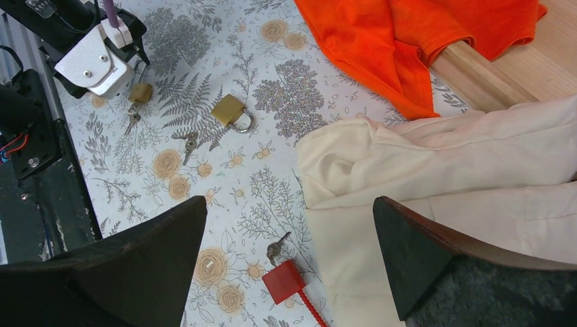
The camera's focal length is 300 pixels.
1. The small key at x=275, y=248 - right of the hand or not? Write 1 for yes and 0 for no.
0
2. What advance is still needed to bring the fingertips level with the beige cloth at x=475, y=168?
63 millimetres
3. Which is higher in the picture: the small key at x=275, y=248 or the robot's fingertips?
the robot's fingertips
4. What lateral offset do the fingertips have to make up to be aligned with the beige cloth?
right: 145 millimetres
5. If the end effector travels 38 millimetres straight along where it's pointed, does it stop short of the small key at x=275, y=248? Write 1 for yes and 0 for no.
1
